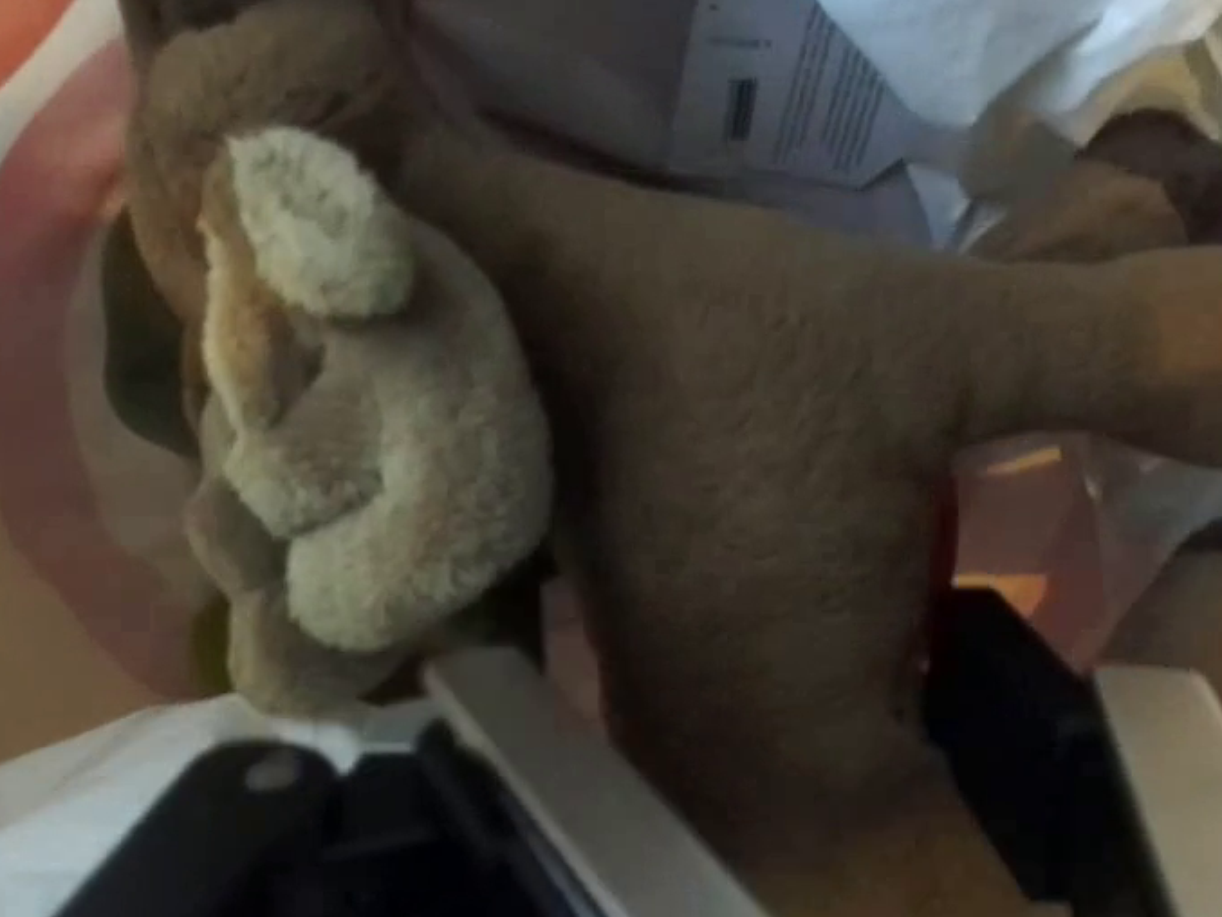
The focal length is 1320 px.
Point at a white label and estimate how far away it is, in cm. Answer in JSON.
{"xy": [789, 109], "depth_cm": 23.9}
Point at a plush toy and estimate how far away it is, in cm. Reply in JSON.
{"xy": [773, 361], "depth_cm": 13.5}
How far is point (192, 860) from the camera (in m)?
0.10
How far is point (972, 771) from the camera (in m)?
0.15
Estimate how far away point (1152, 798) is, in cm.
10.9
